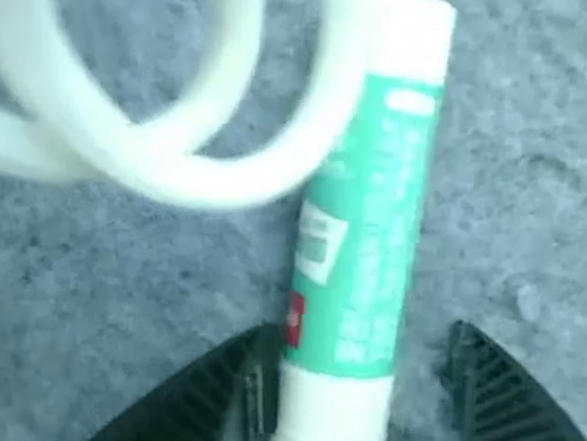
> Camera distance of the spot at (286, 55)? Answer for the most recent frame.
0.121 m
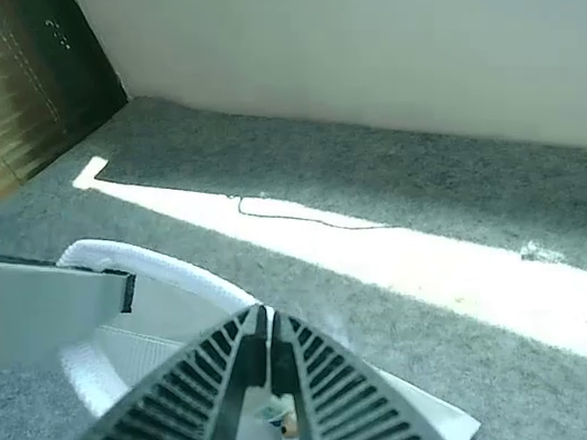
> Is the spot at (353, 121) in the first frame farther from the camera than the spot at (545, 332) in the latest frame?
no
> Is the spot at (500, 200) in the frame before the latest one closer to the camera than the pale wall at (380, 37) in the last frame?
yes
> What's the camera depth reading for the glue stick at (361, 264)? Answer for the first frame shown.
0.108 m
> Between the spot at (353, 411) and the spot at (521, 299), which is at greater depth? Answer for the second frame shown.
the spot at (521, 299)
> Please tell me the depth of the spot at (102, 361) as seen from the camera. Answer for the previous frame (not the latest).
0.130 m
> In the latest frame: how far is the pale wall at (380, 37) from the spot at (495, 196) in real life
0.182 m
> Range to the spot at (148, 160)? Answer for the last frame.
0.608 m
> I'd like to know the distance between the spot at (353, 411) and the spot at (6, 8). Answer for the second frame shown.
0.732 m
